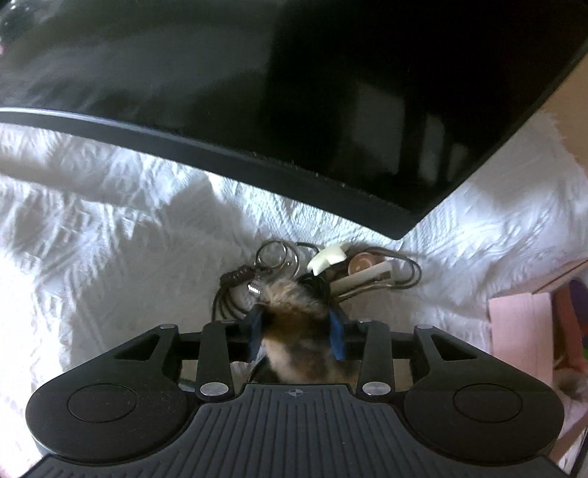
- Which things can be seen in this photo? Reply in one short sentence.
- There is a glossy black panel, a white crinkled covering, a small tangle of cords and metal rings, a pink object, and a black gripper.
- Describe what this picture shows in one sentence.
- A black gripper points toward a small bundle of cords, rings and a furry-looking brown item lying on a crinkled white surface, beneath a large glossy black panel.
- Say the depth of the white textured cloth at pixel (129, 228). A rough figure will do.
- Close to 13 centimetres.
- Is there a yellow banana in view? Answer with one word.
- No
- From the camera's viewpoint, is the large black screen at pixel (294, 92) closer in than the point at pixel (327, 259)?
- yes
